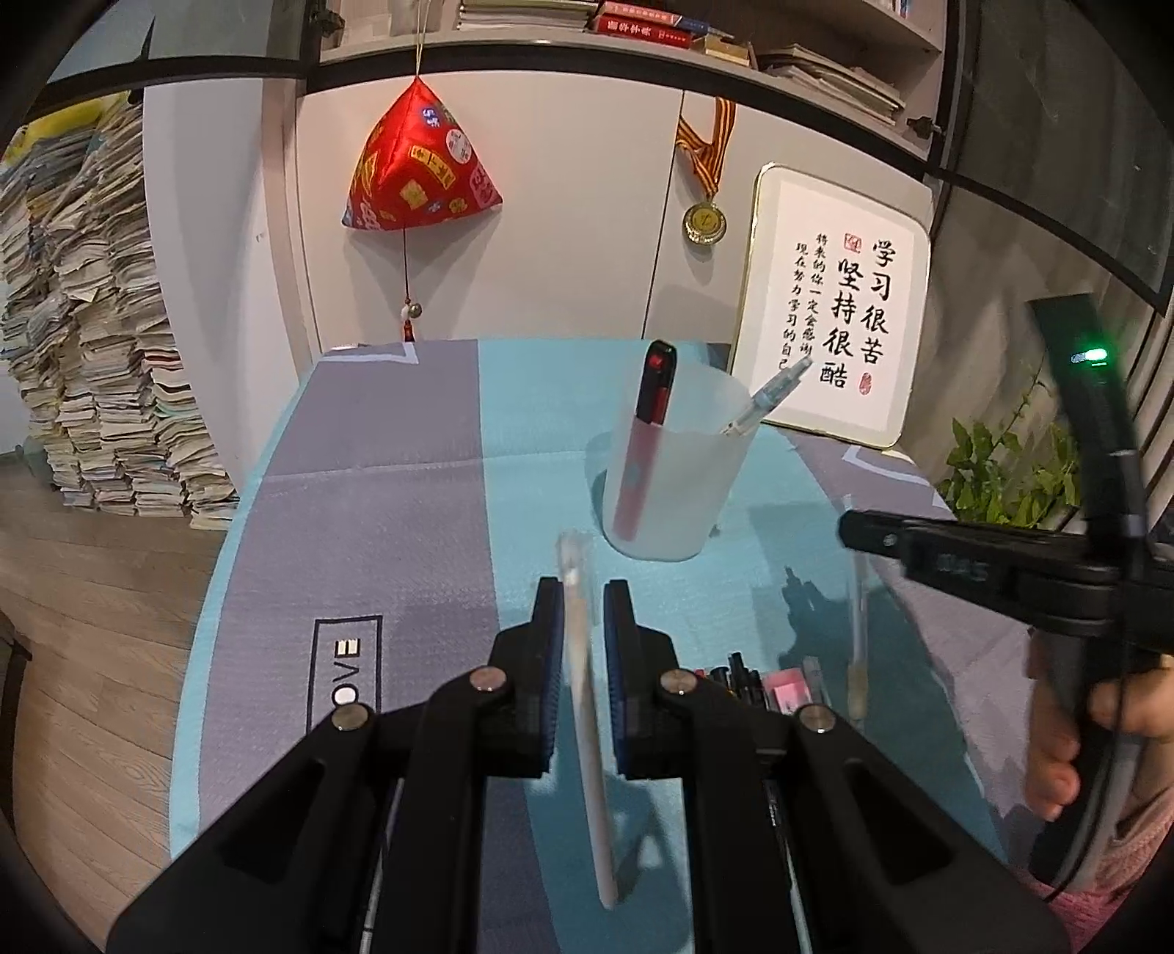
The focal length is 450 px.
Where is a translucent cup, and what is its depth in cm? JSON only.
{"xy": [670, 478], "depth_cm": 21.2}
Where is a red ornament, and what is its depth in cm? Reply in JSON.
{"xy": [417, 173], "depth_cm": 35.1}
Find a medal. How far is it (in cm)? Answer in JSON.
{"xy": [703, 223], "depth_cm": 55.1}
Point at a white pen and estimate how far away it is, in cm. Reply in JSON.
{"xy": [784, 382], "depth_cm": 18.4}
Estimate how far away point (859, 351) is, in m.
0.34
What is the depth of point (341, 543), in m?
0.23
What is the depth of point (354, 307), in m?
0.56
